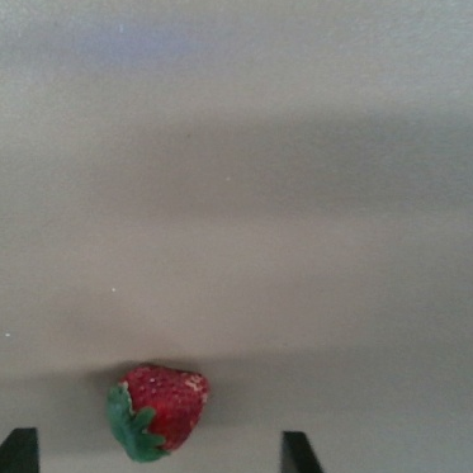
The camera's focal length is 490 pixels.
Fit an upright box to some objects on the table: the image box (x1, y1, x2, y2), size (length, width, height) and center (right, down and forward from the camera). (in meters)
red strawberry: [108, 364, 209, 462]; [0.034, 0.024, 0.027]; [-0.027, 0.060, 0.169] m

